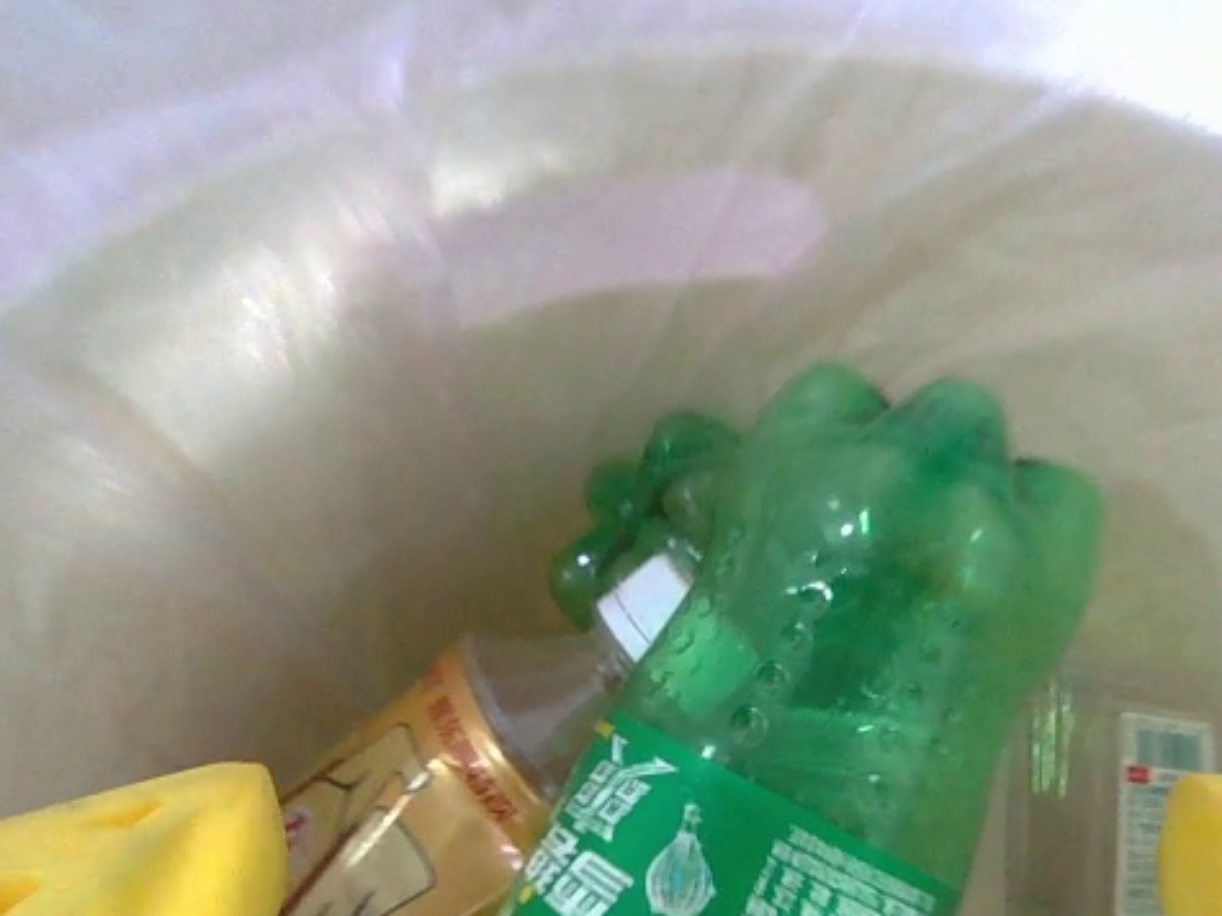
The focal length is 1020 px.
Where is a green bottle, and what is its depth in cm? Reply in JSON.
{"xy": [747, 873], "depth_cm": 12.8}
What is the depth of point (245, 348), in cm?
17.1
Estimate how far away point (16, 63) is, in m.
0.22
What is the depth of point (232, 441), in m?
0.18
